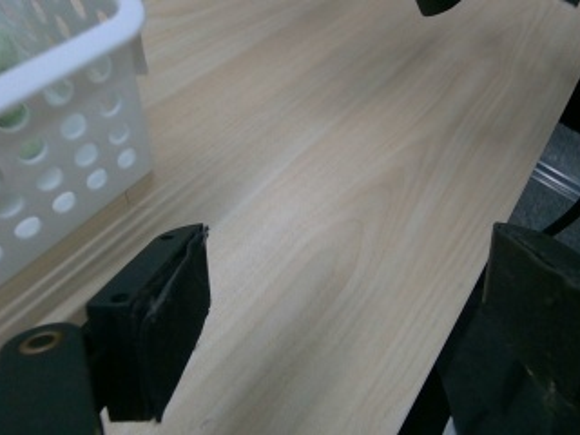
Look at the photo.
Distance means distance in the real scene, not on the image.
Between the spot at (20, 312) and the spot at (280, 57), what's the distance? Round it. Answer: roughly 0.20 m
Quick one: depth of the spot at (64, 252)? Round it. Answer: roughly 0.17 m
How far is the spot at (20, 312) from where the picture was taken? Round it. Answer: roughly 0.15 m
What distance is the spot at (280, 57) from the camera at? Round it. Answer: roughly 0.25 m
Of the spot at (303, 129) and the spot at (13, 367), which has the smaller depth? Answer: the spot at (13, 367)
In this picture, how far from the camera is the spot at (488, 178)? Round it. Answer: roughly 0.22 m
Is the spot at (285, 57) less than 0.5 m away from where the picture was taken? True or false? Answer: true
